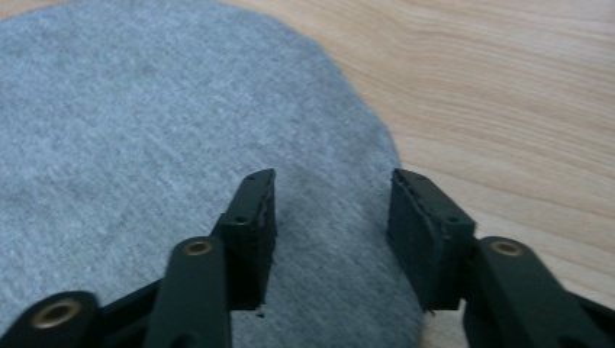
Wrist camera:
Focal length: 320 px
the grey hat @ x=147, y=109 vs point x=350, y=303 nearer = point x=350, y=303
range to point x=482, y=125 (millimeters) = 125
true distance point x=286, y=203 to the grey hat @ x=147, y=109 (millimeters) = 71
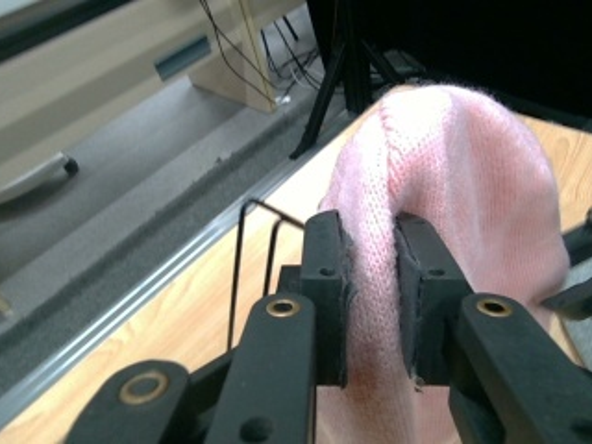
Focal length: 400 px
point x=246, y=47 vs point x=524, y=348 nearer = point x=524, y=348
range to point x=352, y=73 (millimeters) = 1430
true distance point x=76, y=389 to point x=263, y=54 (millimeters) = 1463
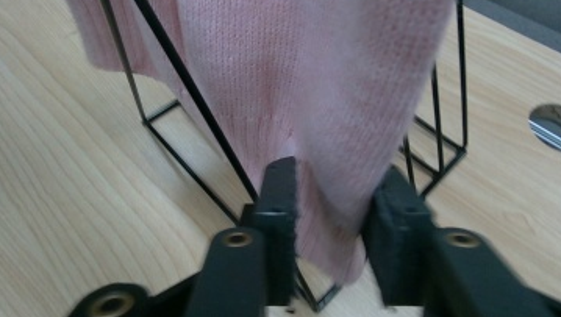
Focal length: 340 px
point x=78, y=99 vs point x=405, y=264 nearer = point x=405, y=264
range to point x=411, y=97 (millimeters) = 70
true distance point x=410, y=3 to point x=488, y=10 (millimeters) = 1517
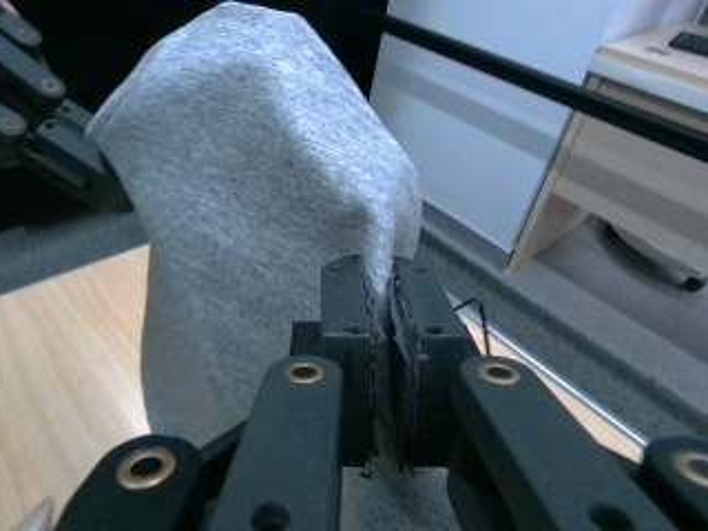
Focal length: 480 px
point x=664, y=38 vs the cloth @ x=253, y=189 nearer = cloth @ x=253, y=189
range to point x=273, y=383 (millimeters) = 65
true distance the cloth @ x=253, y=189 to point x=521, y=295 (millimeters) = 1559
